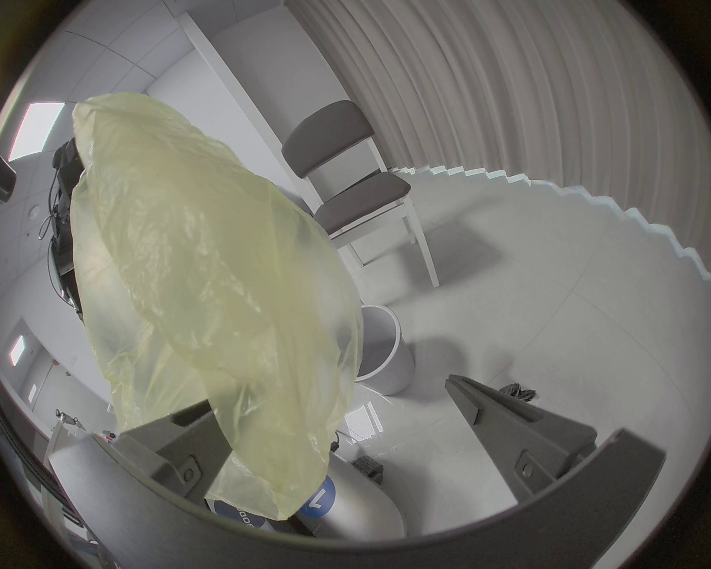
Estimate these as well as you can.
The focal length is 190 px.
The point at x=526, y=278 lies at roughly 56.2cm from the camera.
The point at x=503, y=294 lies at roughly 58.1cm from the camera.
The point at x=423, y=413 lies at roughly 47.6cm from the camera.
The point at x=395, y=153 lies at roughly 203.9cm from the camera.
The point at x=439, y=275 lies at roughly 79.7cm from the camera.
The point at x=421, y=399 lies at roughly 50.6cm from the camera.
